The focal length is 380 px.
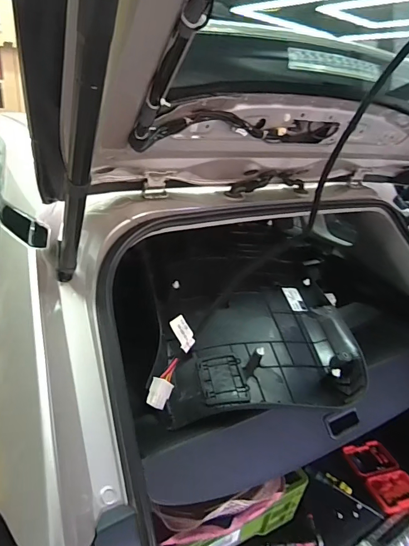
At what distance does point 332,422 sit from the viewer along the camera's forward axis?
3.064ft

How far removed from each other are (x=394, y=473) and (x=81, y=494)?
3.841 feet

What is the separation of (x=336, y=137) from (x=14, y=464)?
1.059m

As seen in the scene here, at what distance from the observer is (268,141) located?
0.887 meters

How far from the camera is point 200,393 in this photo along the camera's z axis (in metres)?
0.848

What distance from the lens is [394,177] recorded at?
130.8 cm

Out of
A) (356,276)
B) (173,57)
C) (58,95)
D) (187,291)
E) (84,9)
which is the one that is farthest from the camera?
(356,276)

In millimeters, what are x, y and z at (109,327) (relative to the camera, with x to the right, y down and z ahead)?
(-182, 106, 711)

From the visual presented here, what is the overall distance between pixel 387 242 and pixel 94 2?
134.4 cm

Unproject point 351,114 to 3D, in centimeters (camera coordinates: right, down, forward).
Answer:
(34.0, -36.7, 90.4)

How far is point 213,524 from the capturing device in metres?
0.833

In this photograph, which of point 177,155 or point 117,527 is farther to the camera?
point 177,155

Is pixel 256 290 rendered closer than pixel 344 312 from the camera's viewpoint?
Yes

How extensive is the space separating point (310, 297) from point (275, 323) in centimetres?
18.7

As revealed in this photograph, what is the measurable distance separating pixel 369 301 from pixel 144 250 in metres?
0.938

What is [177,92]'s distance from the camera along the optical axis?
679 millimetres

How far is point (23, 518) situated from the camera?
2.359 feet

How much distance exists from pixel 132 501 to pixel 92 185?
592 mm

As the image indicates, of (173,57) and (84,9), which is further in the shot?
(173,57)

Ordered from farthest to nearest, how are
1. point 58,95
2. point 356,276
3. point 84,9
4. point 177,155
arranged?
point 356,276
point 177,155
point 58,95
point 84,9

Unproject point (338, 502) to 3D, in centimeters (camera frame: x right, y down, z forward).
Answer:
(41.9, 72.2, 118.5)

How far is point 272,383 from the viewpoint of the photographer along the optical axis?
88.8cm

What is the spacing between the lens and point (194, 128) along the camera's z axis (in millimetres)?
749
